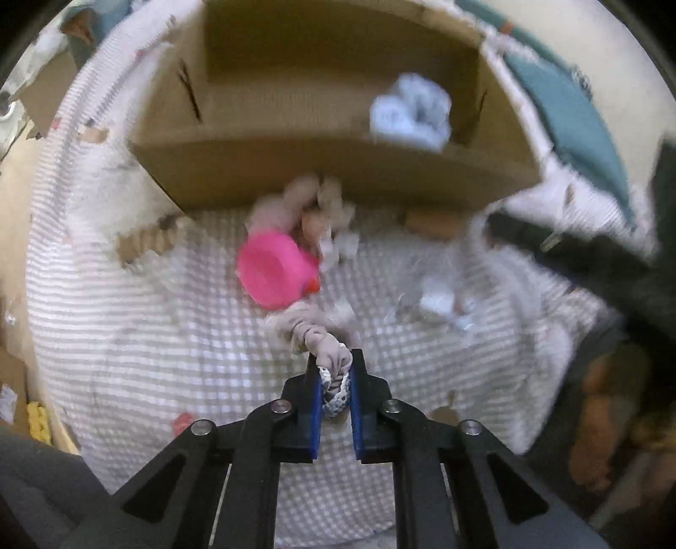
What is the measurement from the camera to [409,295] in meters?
0.183

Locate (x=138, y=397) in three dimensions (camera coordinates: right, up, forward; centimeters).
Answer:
(-11.7, -6.6, 11.2)

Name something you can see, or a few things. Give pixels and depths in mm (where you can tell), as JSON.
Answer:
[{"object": "open cardboard box", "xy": [338, 169], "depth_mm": 142}, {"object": "crumpled white-pink cloth", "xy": [313, 211], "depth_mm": 161}, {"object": "beige lace-trimmed scrunchie", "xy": [321, 344]}]

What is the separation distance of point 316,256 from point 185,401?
0.115m

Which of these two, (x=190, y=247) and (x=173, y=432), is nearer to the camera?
(x=173, y=432)

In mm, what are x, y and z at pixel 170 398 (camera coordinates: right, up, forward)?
(-92, -62, 115)

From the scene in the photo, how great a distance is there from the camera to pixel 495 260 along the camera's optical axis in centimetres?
20.7

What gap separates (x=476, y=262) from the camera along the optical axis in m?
0.203

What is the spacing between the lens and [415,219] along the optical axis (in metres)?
0.205

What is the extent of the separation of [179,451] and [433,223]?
0.738 ft

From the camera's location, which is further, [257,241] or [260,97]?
[260,97]

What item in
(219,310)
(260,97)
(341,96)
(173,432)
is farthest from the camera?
(341,96)

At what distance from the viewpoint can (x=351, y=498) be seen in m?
0.134

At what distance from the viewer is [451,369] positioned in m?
0.161

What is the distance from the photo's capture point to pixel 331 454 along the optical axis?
138 millimetres

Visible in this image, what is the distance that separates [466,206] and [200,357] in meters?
0.245

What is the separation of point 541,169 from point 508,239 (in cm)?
12.6

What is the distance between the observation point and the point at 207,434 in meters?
0.061
